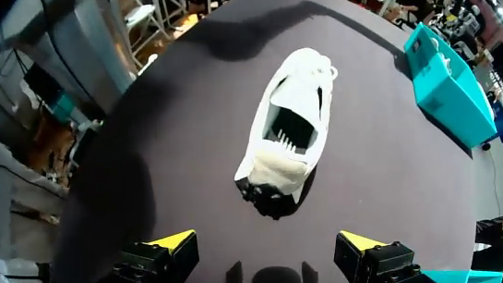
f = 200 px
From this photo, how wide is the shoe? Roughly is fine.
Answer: 9 cm.
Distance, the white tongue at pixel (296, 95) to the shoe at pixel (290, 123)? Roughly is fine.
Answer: 5 cm.
